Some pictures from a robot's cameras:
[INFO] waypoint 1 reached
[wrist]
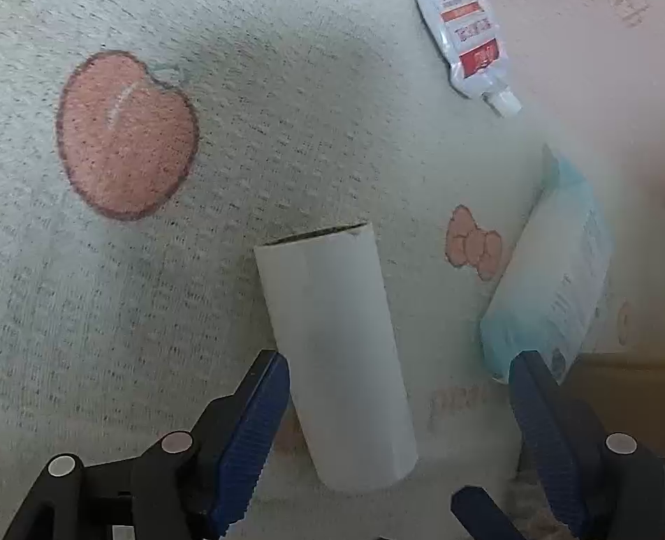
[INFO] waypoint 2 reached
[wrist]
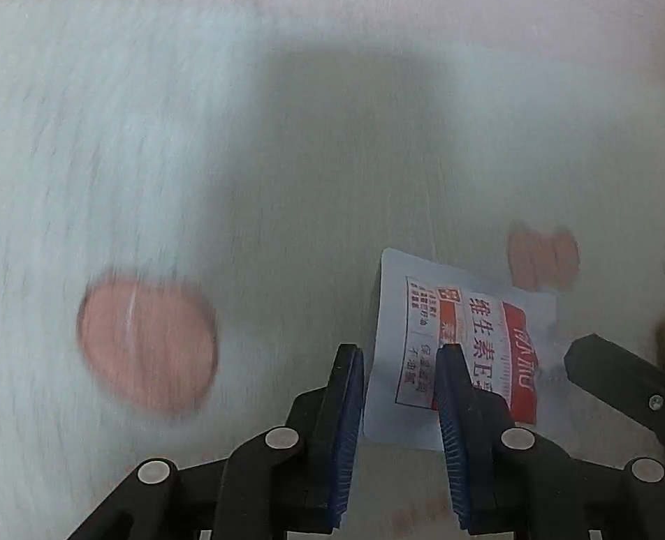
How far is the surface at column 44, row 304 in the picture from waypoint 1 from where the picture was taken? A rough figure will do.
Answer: 117 millimeters
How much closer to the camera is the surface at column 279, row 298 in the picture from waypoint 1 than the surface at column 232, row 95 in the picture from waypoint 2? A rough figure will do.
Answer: 55 millimeters
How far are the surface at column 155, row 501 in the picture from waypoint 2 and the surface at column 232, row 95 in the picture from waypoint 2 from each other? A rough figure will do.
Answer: 184 millimeters
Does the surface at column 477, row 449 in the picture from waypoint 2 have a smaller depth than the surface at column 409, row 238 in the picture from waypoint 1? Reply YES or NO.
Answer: YES
